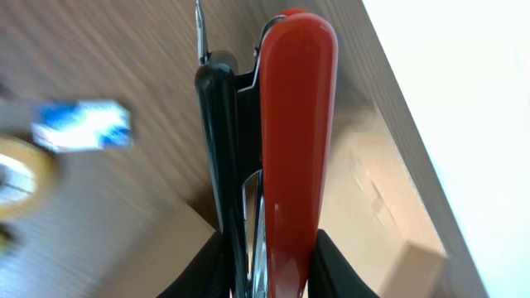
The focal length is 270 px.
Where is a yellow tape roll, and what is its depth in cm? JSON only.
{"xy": [28, 168], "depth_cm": 18.4}
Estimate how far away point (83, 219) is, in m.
0.219
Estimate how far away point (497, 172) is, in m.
0.403
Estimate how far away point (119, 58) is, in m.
0.219
